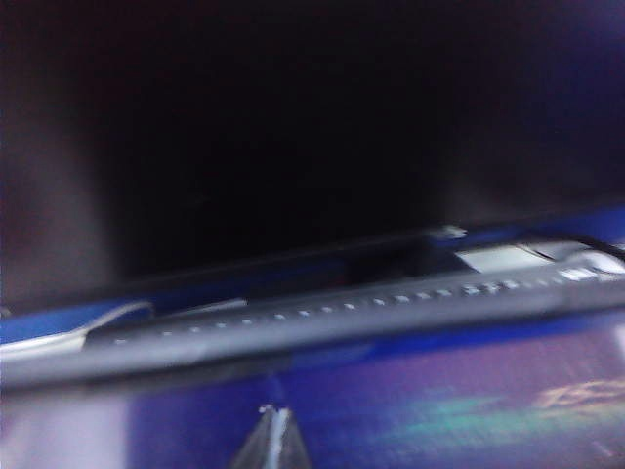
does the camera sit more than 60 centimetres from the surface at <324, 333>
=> No.
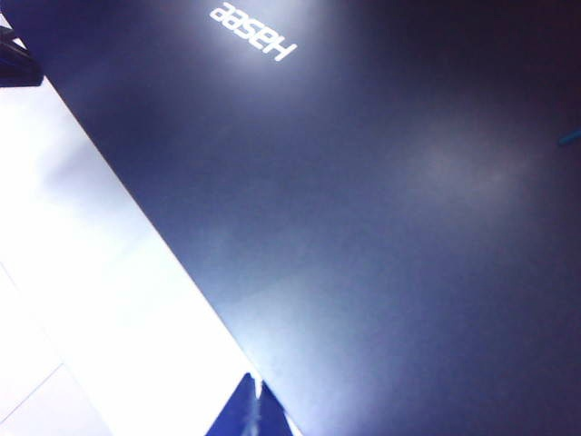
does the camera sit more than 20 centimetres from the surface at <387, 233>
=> No.
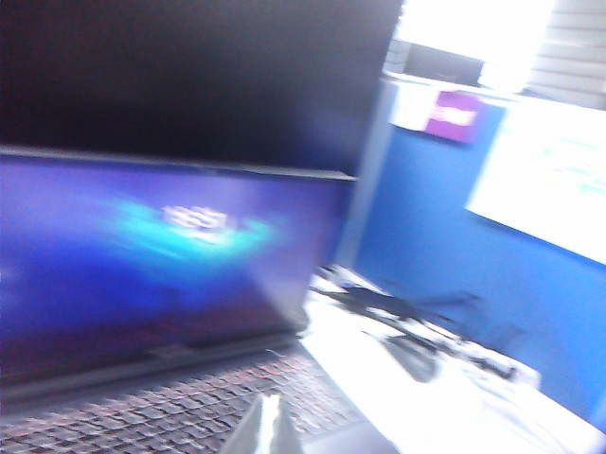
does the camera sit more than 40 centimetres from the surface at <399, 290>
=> Yes.
